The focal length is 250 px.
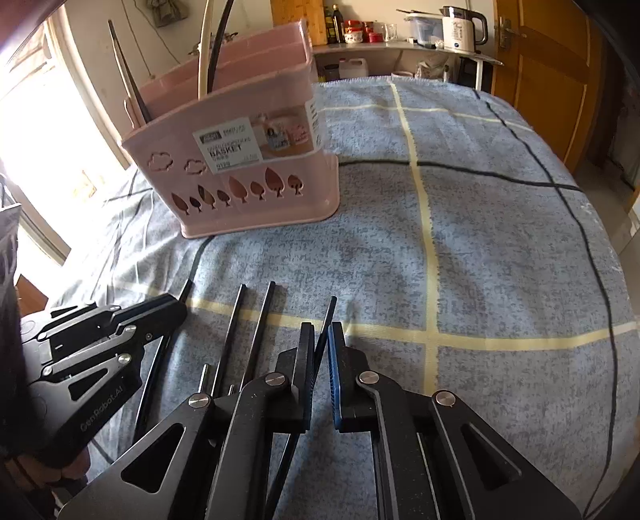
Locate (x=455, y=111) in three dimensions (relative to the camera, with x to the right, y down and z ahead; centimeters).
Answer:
(19.4, -22.1, 25.4)

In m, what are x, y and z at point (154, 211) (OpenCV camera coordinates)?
(-0.195, -0.068, 0.240)

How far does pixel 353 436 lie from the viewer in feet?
0.322

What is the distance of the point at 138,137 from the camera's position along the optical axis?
0.114m

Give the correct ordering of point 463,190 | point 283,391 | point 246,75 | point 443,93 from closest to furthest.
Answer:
point 283,391
point 246,75
point 463,190
point 443,93

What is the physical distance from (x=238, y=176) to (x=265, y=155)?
0.026m

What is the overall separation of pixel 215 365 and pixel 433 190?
19.9cm

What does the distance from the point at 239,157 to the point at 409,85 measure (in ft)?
1.232

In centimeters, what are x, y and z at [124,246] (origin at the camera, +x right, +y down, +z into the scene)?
(-22.4, -2.6, 22.0)

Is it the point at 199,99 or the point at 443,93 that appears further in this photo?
the point at 443,93

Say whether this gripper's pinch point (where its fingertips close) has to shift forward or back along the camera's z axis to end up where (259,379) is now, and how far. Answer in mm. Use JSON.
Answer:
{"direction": "back", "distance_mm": 51}

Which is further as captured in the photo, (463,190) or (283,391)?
(463,190)

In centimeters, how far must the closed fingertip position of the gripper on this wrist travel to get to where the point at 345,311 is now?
2.0

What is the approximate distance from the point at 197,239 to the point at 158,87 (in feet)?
0.501

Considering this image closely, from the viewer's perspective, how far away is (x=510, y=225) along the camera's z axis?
0.141 metres

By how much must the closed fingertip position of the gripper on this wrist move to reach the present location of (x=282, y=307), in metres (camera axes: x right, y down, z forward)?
(-0.023, -0.013, 0.016)

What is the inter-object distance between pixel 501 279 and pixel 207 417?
0.541 feet

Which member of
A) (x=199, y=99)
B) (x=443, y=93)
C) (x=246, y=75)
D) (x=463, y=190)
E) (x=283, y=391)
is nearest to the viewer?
(x=283, y=391)

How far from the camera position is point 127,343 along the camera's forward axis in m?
0.100

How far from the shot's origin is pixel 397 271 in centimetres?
14.2

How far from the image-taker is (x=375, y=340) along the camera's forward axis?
122 mm

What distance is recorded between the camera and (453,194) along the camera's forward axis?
0.167 m

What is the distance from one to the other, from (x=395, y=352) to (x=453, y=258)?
70mm

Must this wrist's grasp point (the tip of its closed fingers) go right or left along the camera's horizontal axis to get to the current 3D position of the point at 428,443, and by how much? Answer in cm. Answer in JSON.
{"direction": "right", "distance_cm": 3.4}

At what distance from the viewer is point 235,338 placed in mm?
140

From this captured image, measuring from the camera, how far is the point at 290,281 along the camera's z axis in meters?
0.154

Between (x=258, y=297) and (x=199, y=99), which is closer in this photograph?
(x=199, y=99)
